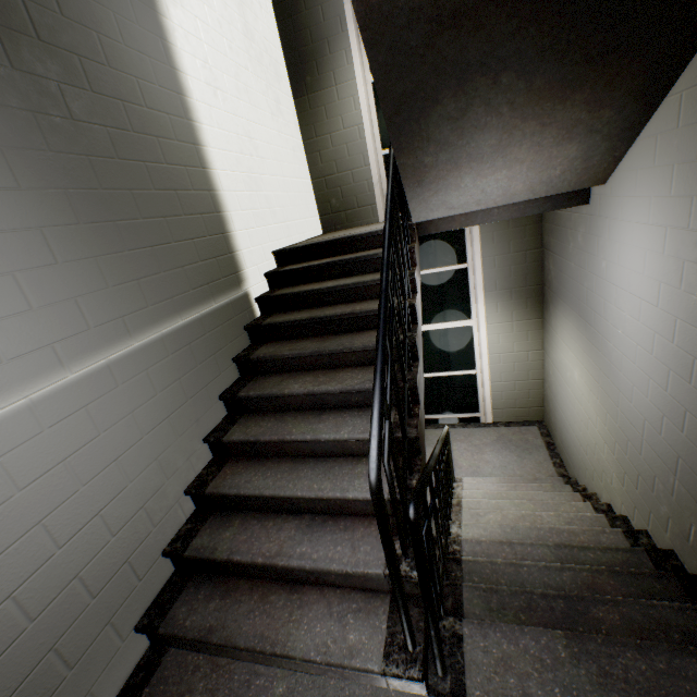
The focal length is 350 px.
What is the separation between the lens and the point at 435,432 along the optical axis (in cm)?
593

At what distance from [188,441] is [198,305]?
97 cm

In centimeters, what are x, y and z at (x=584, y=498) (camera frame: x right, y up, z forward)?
(243, -155, 360)

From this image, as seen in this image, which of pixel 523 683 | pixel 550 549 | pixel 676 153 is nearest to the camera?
pixel 523 683

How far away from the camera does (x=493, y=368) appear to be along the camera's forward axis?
5520 mm

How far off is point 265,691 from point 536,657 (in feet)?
4.06

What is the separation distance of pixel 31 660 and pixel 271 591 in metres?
0.99

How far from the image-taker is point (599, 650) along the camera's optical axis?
151 centimetres

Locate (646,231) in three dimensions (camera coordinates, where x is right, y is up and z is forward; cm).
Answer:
(192, 75, 225)

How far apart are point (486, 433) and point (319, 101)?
5.44 metres

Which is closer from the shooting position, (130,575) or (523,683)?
(523,683)

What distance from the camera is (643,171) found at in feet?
7.26

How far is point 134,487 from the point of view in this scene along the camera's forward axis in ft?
6.32

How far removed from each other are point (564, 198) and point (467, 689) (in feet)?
11.5

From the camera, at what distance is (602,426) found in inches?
129

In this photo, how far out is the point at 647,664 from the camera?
4.71 ft

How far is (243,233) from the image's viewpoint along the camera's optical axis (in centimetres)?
322

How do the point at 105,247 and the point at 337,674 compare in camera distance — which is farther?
the point at 105,247

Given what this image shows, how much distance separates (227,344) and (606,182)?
10.7ft

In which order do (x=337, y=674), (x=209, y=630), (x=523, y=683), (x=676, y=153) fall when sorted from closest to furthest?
(x=523, y=683) → (x=337, y=674) → (x=209, y=630) → (x=676, y=153)

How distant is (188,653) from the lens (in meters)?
1.83

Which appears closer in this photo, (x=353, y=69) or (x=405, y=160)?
(x=405, y=160)

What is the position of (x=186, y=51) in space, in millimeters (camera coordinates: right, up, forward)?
(-1256, 2305, 2707)
